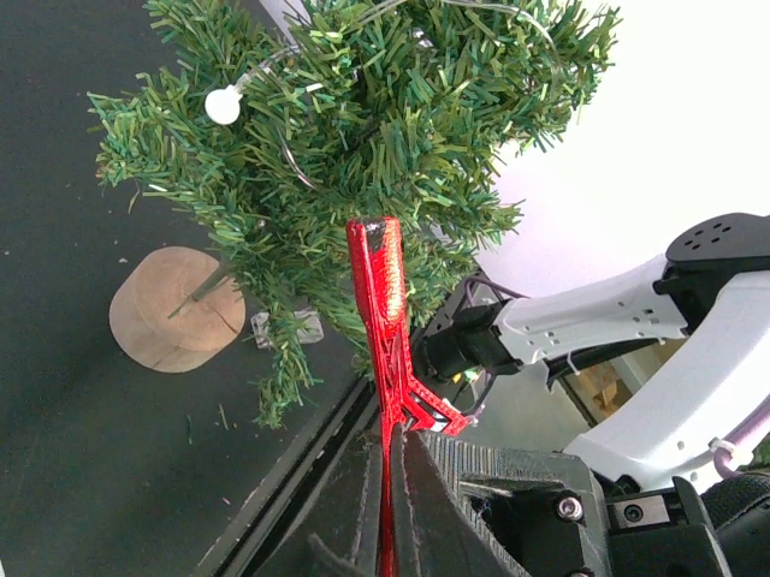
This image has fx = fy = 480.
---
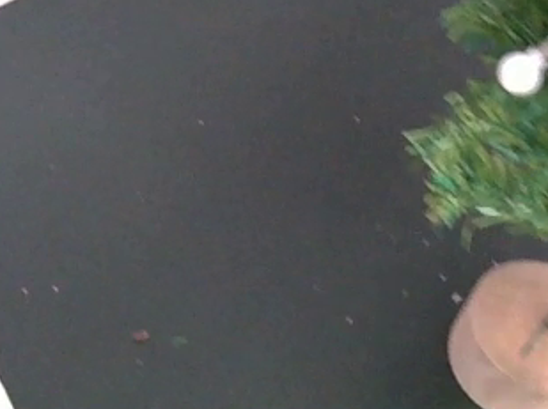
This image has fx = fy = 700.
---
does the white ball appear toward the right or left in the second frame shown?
right
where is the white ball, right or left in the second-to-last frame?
left
